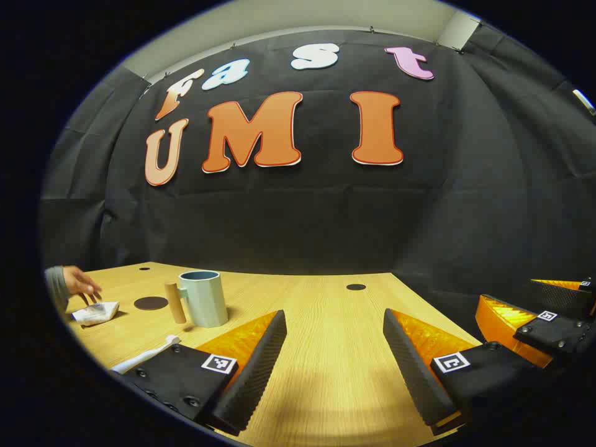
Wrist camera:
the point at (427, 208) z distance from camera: 0.552 m
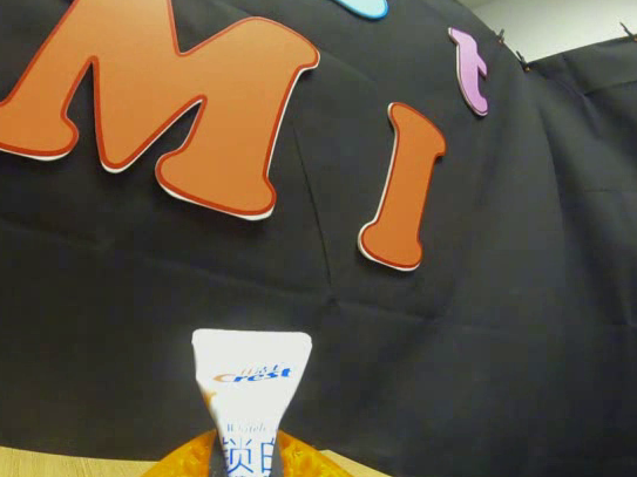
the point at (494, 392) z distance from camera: 0.715 m
